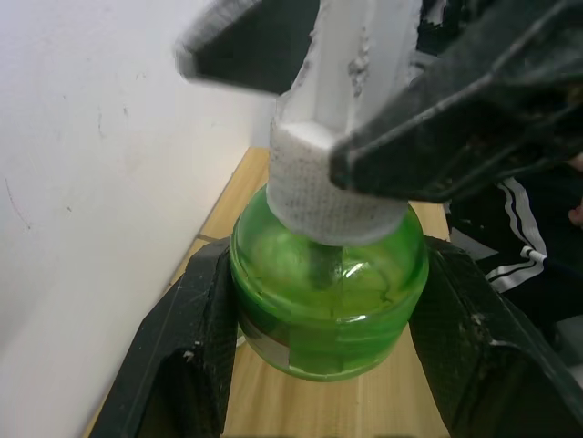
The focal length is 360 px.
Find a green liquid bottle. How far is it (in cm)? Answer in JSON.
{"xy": [330, 296], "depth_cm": 6.2}
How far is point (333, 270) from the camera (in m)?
0.062
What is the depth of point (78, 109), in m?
0.245
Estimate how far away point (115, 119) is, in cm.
28.1
